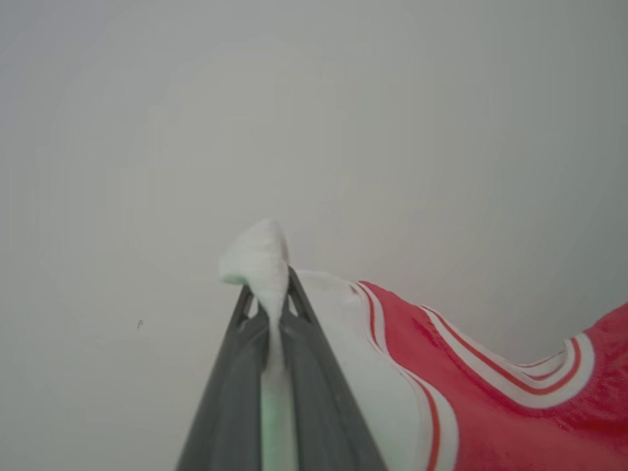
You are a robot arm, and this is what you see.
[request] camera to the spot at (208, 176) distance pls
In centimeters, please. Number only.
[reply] 26.4
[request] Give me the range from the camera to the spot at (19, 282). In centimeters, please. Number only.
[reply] 23.5
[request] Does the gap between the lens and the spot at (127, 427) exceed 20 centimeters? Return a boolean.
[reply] True
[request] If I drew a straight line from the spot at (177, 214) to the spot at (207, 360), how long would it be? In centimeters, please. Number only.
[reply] 13.3
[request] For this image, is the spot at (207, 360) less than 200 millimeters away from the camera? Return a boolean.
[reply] False
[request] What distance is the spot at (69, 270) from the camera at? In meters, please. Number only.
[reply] 0.243
